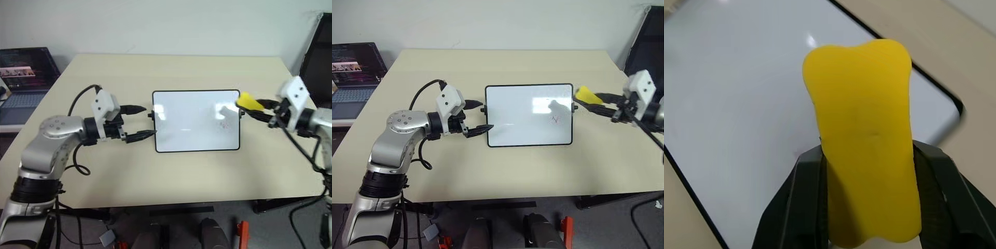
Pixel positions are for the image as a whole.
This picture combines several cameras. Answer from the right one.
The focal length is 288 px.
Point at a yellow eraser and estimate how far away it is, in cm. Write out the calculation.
Location: (862, 143)
Edges: (854, 46), (874, 237)
Size in the image = √((874 − 854)² + (237 − 46)²) = 192 px
Real size ≈ 5.9 cm
Distance from the camera = focal length × real size ÷ size in the image = 288 × 5.9 ÷ 192 = 8.8 cm
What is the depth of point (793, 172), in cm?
8.0
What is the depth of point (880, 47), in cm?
9.2
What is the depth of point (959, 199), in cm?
6.7
